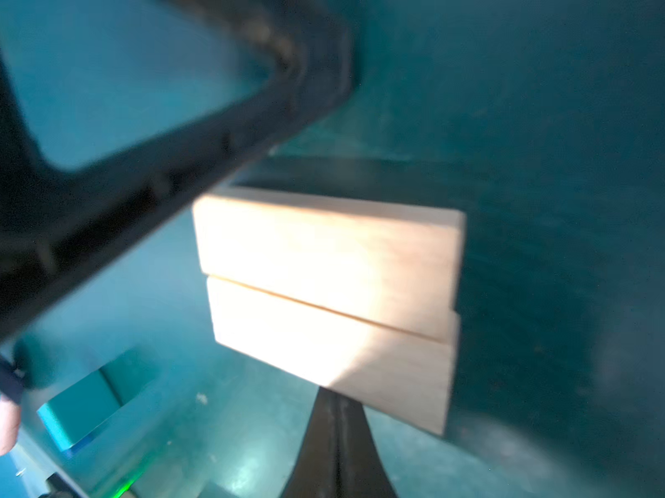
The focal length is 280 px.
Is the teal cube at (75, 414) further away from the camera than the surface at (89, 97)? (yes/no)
yes
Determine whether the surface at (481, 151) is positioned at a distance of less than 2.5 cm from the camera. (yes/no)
no
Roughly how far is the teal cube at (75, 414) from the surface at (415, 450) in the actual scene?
213 mm
